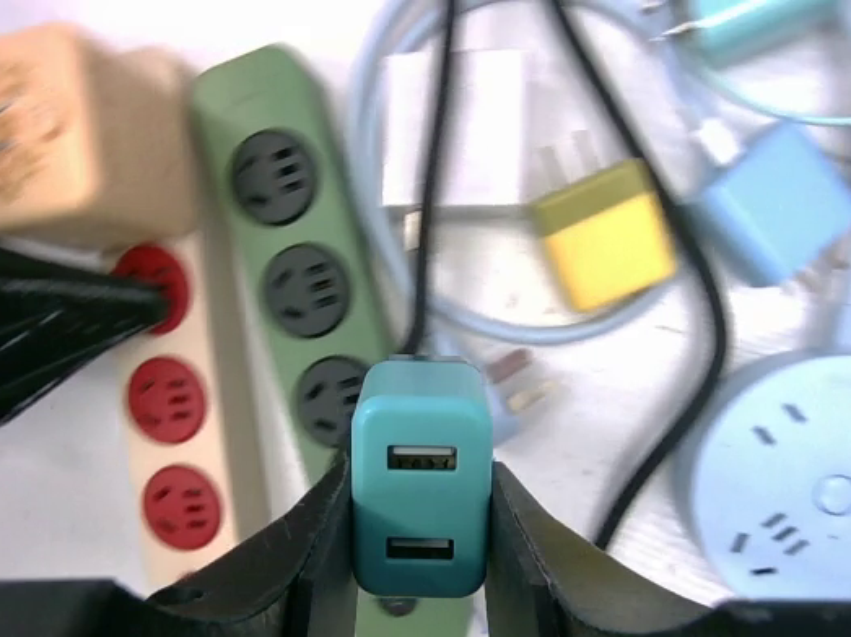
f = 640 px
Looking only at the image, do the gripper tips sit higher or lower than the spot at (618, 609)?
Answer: In the image, the gripper tips appear higher than the spot at (618, 609).
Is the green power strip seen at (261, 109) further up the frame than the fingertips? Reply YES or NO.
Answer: YES.
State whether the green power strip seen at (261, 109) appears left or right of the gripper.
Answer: left
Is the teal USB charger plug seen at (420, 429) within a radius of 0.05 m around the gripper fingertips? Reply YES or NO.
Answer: YES
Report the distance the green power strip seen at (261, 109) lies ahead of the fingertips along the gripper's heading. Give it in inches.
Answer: About 6.2 in, forward only.
